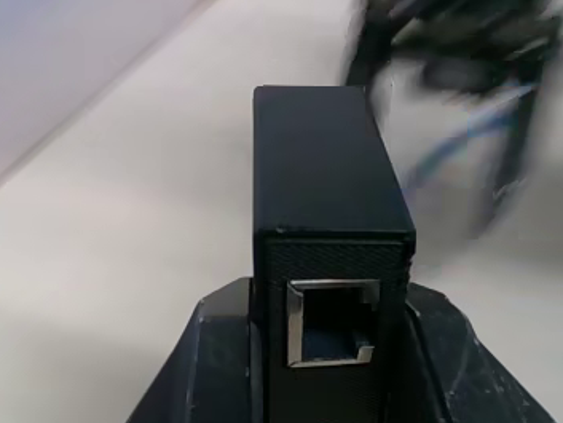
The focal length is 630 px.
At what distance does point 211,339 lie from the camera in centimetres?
7.6

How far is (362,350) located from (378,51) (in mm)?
195

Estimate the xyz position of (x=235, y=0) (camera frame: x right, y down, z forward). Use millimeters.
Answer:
(-36, -160, 492)

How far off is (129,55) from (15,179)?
5.71 inches

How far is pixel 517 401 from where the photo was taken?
0.067m

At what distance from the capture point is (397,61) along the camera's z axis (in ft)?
0.829

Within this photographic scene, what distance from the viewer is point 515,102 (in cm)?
24.7

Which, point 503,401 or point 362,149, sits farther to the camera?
point 362,149

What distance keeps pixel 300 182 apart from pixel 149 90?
0.316 meters

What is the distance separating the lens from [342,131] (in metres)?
0.093

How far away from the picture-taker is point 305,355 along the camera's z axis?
0.080 metres

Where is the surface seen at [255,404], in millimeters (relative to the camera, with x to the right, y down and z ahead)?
(-3, 21, 66)

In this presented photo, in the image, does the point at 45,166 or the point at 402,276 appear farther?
the point at 45,166

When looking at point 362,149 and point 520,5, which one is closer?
point 362,149

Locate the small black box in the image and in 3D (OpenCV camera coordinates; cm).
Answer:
[327, 225], at (0.5, 0.2, 7.4)

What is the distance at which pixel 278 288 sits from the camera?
7.6cm

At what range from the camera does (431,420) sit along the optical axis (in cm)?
6.6

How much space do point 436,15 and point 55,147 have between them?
0.201m
